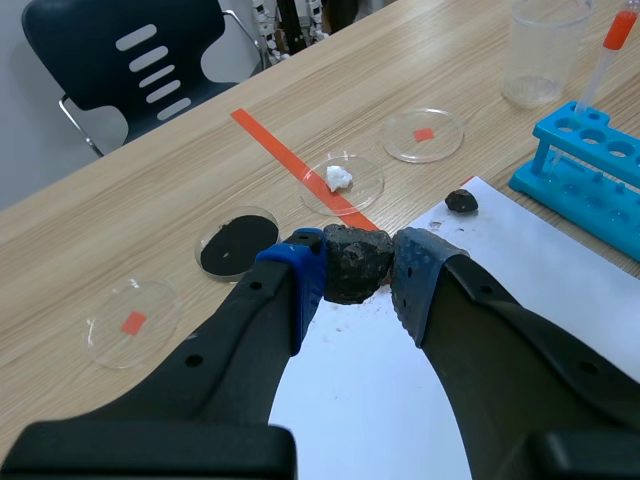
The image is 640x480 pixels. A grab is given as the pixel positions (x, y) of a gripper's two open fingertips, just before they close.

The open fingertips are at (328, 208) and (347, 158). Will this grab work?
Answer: Yes

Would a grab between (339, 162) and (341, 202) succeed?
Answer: Yes

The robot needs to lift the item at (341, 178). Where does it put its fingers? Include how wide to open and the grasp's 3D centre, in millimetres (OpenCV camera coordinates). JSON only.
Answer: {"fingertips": [[317, 186], [360, 177]], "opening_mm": 48, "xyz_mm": [17, -70, 424]}

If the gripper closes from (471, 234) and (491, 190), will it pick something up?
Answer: No

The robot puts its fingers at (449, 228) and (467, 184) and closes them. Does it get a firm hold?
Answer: Yes

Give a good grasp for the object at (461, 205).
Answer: [[452, 228], [468, 185]]

